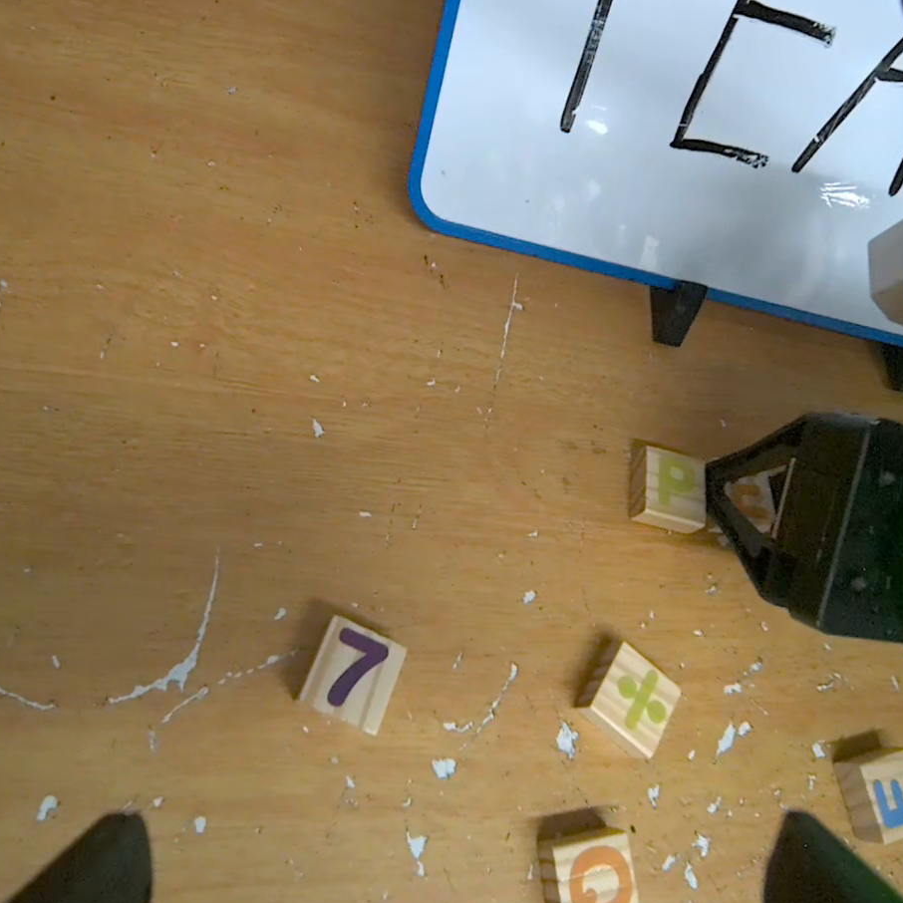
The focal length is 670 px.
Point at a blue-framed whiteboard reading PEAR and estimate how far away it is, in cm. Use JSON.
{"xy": [689, 115], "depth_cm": 28.0}
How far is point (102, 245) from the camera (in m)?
0.271
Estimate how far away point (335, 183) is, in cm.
31.4
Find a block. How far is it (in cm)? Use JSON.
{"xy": [356, 663], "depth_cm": 23.4}
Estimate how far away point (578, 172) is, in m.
0.290
